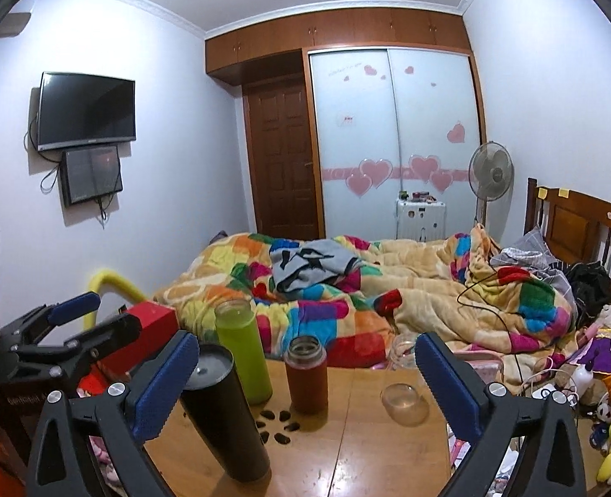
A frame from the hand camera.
(1) How far is the spot seen at (306, 376) to the cup seen at (227, 415), in inches? Format: JSON
Solution: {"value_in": 6.4}
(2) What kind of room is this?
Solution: It looks like a bedroom, with a bed and a wardrobe.
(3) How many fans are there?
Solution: There is one fan.
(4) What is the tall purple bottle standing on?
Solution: The tall bottle is green, not purple, and it stands on the wooden table.
(5) please estimate depth for the cup seen at (227, 415)
In inches, please. Format: JSON
Solution: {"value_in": 7.2}
